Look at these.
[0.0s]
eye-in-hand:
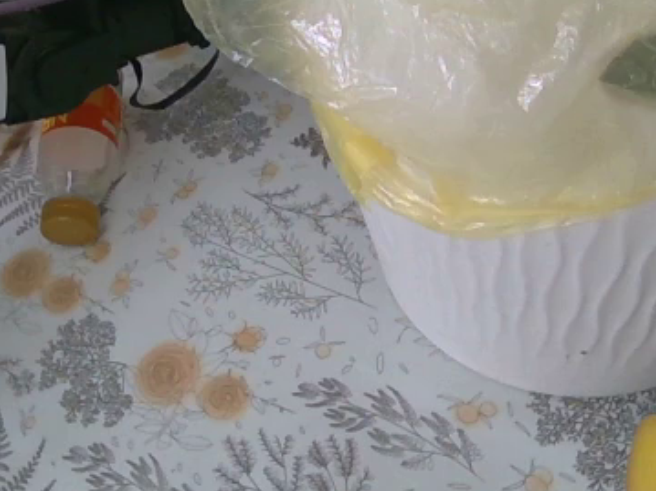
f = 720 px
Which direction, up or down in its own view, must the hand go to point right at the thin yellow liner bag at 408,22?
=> up
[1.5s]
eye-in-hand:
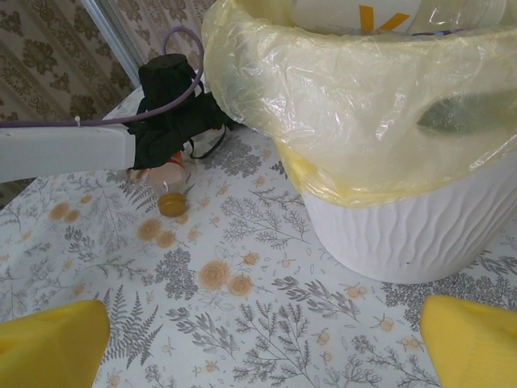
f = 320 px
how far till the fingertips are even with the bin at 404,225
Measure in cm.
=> ~14.1 centimetres
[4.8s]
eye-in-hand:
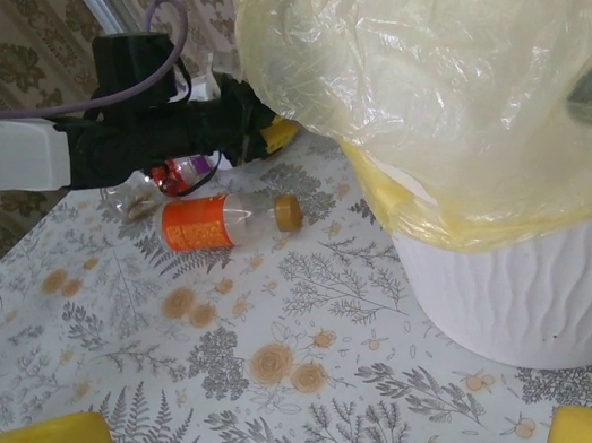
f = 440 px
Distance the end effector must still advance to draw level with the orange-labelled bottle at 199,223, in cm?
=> ~38.5 centimetres
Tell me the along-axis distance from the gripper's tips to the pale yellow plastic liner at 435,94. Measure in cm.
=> ~7.3 centimetres
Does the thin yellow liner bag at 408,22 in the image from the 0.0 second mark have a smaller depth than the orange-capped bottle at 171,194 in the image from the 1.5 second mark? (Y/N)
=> Y
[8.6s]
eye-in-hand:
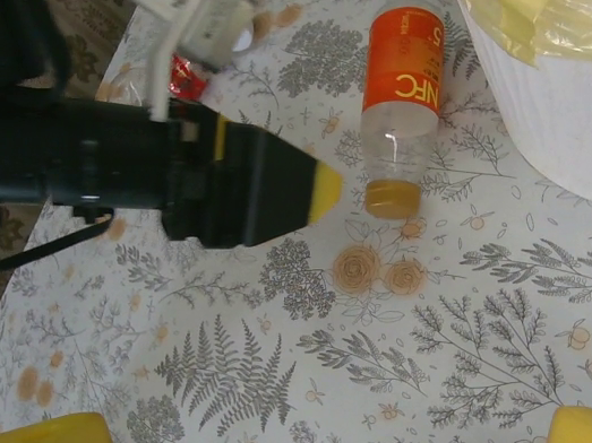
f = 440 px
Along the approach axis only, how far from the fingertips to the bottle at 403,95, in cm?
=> ~26.2 centimetres
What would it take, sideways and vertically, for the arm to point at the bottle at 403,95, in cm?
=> 5.6 centimetres right, 4.8 centimetres up
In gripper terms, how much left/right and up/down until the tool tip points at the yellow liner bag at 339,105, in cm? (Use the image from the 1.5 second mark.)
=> 3.7 centimetres right, 4.7 centimetres up
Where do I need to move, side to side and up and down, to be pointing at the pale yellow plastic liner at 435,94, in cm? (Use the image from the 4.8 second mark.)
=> 3.3 centimetres right, 6.2 centimetres up
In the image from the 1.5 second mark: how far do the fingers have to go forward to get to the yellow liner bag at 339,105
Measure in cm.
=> ~8.2 centimetres
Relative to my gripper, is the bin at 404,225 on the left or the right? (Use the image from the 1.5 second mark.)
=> right
